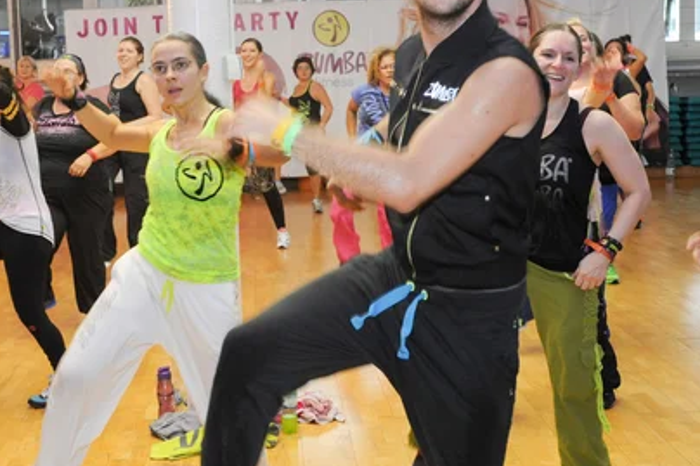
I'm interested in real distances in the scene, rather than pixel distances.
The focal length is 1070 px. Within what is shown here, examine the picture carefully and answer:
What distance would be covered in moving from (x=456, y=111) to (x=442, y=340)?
55 centimetres

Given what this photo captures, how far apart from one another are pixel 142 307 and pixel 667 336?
12.9 ft

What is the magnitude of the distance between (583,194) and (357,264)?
1.61 m

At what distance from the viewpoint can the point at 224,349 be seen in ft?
8.62

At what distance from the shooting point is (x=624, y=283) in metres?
8.01

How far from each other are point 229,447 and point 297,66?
8907 millimetres

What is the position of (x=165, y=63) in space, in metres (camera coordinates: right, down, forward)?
(-0.64, -0.59, 3.65)

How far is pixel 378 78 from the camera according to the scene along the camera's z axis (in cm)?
671

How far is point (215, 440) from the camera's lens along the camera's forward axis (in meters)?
2.62

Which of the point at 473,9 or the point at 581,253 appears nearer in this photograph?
the point at 473,9

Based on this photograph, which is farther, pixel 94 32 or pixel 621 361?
pixel 94 32

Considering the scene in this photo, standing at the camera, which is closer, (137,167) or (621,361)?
(621,361)

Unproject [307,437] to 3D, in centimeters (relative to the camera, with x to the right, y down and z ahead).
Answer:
(-19, 91, 478)

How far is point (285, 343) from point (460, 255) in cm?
47

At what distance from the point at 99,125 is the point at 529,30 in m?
10.8

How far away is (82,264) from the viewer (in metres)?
6.41

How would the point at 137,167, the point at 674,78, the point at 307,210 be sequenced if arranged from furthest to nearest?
the point at 674,78 > the point at 307,210 > the point at 137,167

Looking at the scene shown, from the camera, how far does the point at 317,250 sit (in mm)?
9588

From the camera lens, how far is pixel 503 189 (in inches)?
97.8

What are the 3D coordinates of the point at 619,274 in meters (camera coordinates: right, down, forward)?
(2.07, 0.32, 8.33)

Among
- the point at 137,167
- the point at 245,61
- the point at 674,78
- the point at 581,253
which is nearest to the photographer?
the point at 581,253

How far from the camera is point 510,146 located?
8.05 feet

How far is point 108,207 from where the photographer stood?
21.7ft
